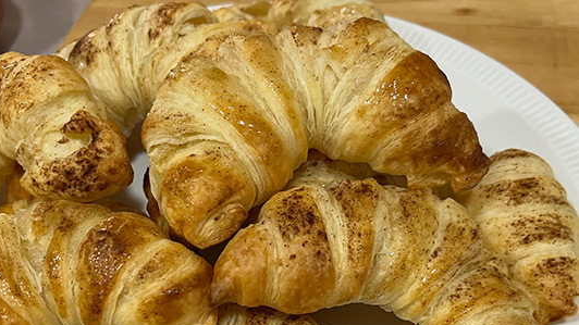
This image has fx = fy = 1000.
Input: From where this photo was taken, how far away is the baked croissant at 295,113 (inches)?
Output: 14.2 inches
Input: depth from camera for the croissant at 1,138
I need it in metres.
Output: 0.386 metres
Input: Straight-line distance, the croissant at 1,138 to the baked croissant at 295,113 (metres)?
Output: 0.115 metres
